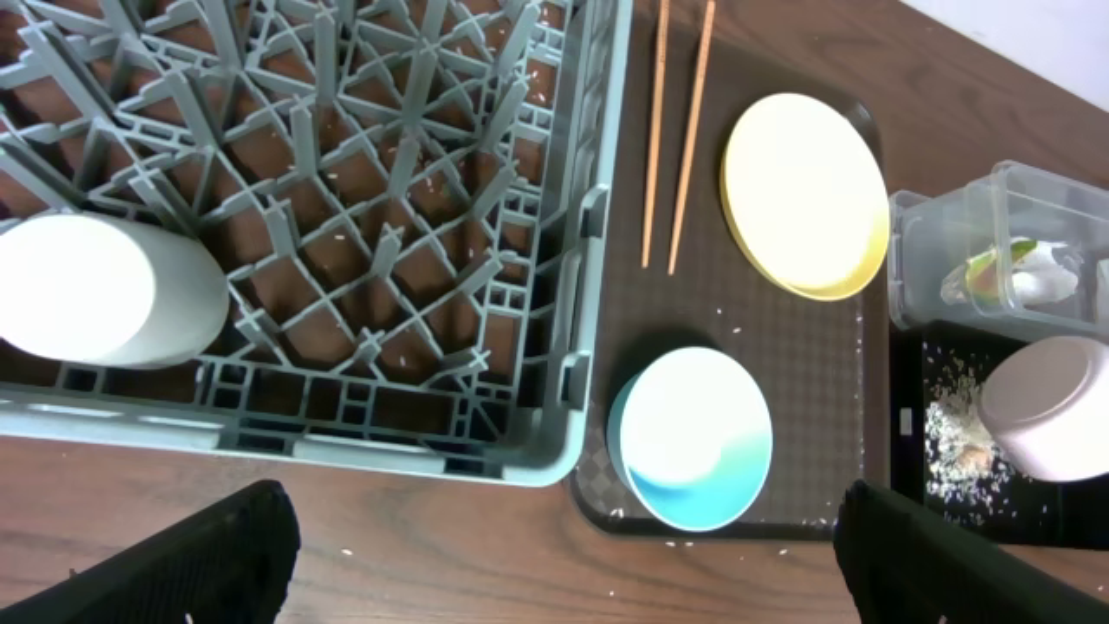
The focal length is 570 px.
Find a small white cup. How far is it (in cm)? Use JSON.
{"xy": [113, 286], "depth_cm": 22.3}
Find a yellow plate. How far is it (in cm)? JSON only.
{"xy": [803, 184], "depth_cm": 50.0}
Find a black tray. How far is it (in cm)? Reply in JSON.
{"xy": [810, 345], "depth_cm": 48.1}
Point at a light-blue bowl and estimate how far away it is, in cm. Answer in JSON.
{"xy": [699, 505], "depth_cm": 39.0}
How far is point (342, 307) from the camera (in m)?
0.34
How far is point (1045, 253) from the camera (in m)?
0.60
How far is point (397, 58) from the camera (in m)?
0.37
